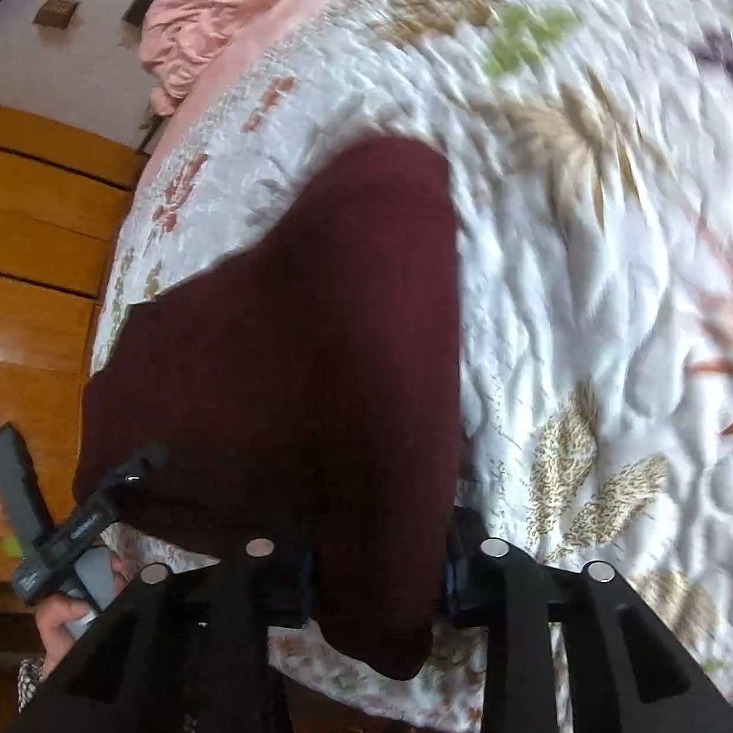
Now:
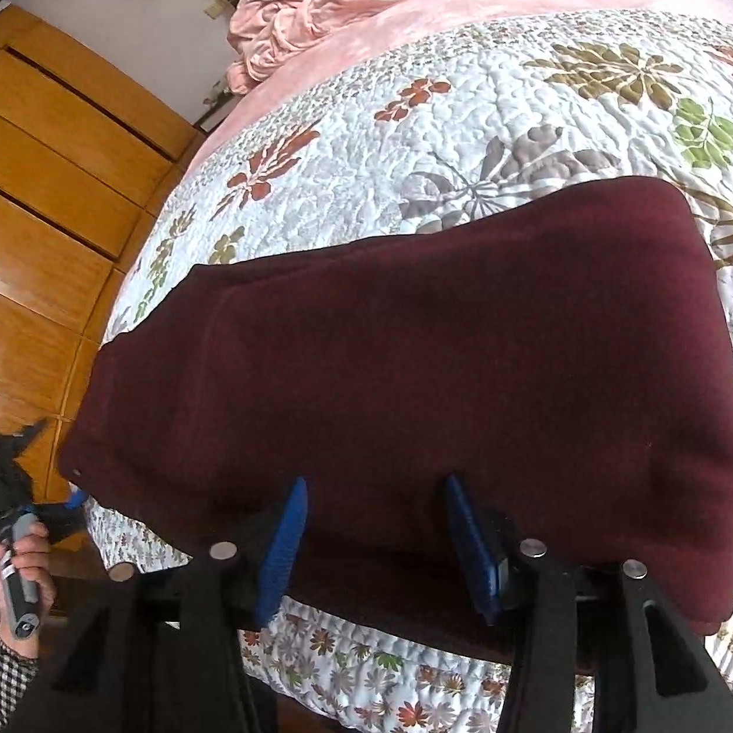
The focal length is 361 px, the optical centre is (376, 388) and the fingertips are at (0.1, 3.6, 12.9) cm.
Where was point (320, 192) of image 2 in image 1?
[204, 217]
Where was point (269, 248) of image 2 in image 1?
[174, 277]
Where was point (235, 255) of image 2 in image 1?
[158, 287]
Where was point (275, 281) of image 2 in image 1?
[169, 313]
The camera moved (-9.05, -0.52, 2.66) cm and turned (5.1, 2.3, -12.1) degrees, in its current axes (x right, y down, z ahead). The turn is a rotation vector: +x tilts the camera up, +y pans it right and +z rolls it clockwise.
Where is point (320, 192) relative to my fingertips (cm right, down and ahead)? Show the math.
Match in image 1: (204, 217)
Lens distortion: too large to triangulate
Estimated depth: about 25.6 cm
Right of the camera: about -4.5 cm
Down from the camera: about -15.7 cm
From the fingertips = (right, down, depth) - fingertips = (-4.5, -15.7, 25.6) - (0.1, 3.6, 12.9) = (-4.6, -19.3, 12.7) cm
Between the fingers? no
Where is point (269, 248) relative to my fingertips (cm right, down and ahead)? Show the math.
Match in image 1: (174, 277)
Lens distortion: too large to triangulate
Estimated depth: about 26.3 cm
Right of the camera: about -8.5 cm
Down from the camera: about -11.2 cm
From the fingertips = (right, down, depth) - fingertips = (-8.5, -11.2, 26.3) - (0.1, 3.6, 12.9) = (-8.6, -14.8, 13.4) cm
Between the fingers? no
